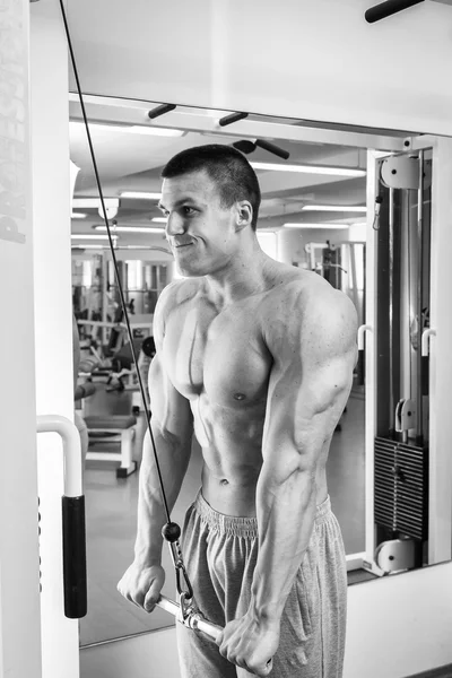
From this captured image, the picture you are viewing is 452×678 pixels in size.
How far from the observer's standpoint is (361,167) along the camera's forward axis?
2457 mm

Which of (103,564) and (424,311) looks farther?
(424,311)

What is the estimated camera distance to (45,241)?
6.13 feet

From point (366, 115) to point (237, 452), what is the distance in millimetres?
1349

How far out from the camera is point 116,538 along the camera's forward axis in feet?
6.81

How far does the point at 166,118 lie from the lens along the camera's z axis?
83.4 inches

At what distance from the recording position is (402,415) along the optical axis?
2.68 meters

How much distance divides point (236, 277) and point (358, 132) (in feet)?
3.33

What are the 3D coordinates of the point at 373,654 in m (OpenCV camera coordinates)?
(0.53, 1.13, 2.62)

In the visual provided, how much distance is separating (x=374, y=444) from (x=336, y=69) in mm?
1292

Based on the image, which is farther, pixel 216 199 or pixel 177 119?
pixel 177 119

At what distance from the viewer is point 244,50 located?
2.20 meters

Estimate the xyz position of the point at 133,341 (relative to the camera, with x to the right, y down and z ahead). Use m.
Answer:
(-0.26, 0.01, 2.07)

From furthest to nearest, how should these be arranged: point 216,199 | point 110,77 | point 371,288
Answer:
1. point 371,288
2. point 110,77
3. point 216,199

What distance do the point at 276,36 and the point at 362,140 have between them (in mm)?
452

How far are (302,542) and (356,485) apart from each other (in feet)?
3.37

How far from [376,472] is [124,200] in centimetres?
134

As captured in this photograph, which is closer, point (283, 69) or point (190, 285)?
point (190, 285)

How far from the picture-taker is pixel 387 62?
2.46 m

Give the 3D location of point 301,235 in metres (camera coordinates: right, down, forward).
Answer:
(0.23, -0.32, 2.28)

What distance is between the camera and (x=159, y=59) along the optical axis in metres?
2.09

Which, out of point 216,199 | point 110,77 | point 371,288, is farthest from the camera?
point 371,288

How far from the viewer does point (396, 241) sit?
259cm
